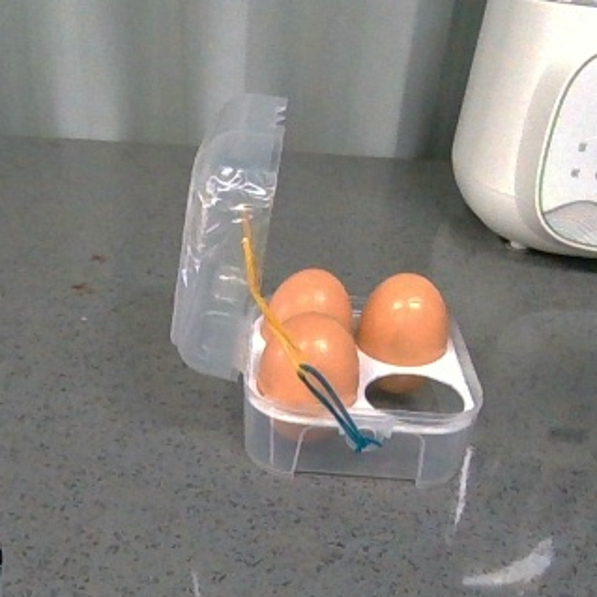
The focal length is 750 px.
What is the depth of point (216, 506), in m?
0.29
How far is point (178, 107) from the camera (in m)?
0.73
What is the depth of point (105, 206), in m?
0.58
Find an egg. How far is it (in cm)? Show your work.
Location: (315, 289)
Edges: (275, 291), (351, 302)
Span in the image = sqrt((351 - 275)^2 + (302 - 291)^2) = 77 px
Actual span ≈ 3.5 cm
Depth = focal length * actual span / span in the image = 750 * 3.5 / 77 = 34.1 cm
